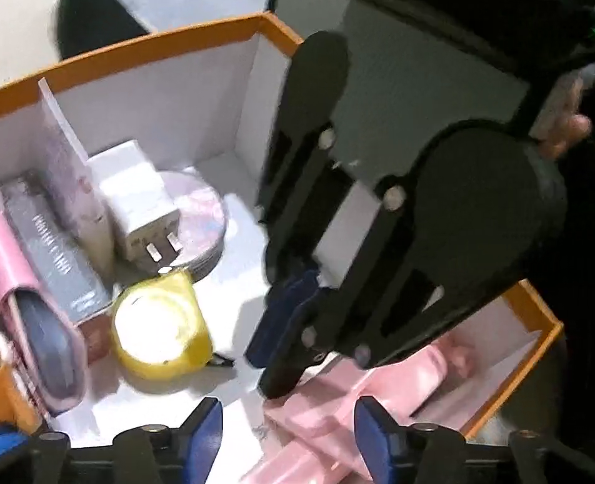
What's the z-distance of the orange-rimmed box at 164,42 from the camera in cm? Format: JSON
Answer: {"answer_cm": 20.1}
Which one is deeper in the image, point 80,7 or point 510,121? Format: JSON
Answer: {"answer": "point 80,7"}
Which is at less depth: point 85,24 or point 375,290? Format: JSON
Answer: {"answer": "point 375,290"}
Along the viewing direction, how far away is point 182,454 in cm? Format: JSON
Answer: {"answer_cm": 10.2}
